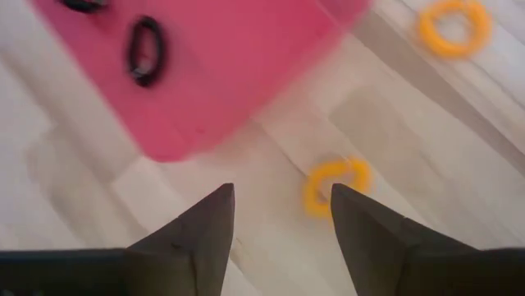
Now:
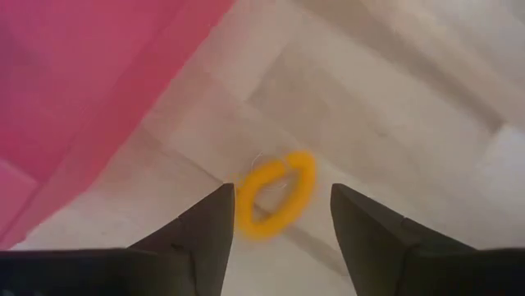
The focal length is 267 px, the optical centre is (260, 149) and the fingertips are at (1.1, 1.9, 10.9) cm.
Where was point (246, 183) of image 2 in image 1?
[313, 173]
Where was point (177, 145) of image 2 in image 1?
[275, 135]
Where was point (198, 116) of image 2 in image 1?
[292, 119]
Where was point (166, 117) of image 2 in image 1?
[271, 116]
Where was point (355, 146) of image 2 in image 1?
[403, 166]
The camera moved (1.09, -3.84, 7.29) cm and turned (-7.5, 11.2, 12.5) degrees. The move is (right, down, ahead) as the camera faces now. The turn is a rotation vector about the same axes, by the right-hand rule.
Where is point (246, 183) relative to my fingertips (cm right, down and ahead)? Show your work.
Same point in image 1: (313, 173)
Lens distortion: small
Without the rotation = (313, 173) rotated by (7.5, -11.2, -12.5) degrees = (260, 132)
Parallax in y = 132 - 183 = -51 px
Pixels from centre = 132 - 149 = -17 px
Depth = (focal length × move down - pixels from centre × move ahead) / parallax = (267 × (-3.84) - (-17) × 7.29) / (-51) = (-1025.28 - (-123.93)) / (-51) = -901.35 / (-51) = 17.7 cm
Right of the camera = (x - centre x) × depth / focal length = (246 - 260) × 17.7 / 267 = -0.9 cm
Down from the camera = (y - centre y) × depth / focal length = (183 - 149) × 17.7 / 267 = 2.3 cm
From the fingertips = (right, down, depth) - fingertips = (-0.9, 2.3, 17.7) - (1.1, 1.9, 10.9) = (-2.0, 0.4, 6.8) cm
Between the fingers? no
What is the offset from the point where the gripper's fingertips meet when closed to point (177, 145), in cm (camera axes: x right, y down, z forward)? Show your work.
Same point in image 1: (275, 135)
Lens distortion: small
Without the rotation = (275, 135) rotated by (7.5, -11.2, -12.5) degrees = (215, 102)
Parallax in y = 102 - 145 = -43 px
Pixels from centre = 102 - 149 = -47 px
Depth = (focal length × move down - pixels from centre × move ahead) / parallax = (267 × (-3.84) - (-47) × 7.29) / (-43) = (-1025.28 - (-342.63)) / (-43) = -682.65 / (-43) = 15.9 cm
Right of the camera = (x - centre x) × depth / focal length = (177 - 260) × 15.9 / 267 = -4.9 cm
Down from the camera = (y - centre y) × depth / focal length = (145 - 149) × 15.9 / 267 = -0.2 cm
From the fingertips = (right, down, depth) - fingertips = (-4.9, -0.2, 15.9) - (1.1, 1.9, 10.9) = (-6.0, -2.1, 5.0) cm
Between the fingers? no
